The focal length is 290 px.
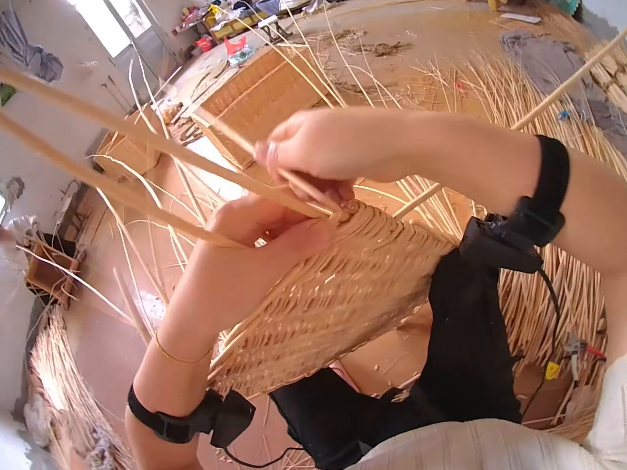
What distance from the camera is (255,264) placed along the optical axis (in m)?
0.16

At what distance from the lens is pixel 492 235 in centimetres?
18.6

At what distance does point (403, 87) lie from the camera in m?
1.49

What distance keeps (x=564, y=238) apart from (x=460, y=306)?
1.049 ft

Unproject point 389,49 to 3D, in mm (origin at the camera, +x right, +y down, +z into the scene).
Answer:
(542, -1396, 1785)

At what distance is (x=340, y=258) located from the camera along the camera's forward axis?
0.786 feet

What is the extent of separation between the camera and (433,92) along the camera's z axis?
138.8 centimetres

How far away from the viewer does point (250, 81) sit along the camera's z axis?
5.477 feet

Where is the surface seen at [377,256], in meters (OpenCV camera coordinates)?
(0.064, 0.022, 0.285)

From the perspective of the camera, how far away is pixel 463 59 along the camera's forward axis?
1.48m

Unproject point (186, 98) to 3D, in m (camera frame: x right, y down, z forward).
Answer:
(-1.522, -1.557, 2.848)

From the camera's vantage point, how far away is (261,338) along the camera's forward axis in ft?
0.86

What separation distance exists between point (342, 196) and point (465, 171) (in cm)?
9.1

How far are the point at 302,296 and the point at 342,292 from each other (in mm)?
68

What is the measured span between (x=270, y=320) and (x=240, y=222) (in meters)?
0.11

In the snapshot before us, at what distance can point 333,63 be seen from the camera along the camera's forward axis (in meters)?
1.96
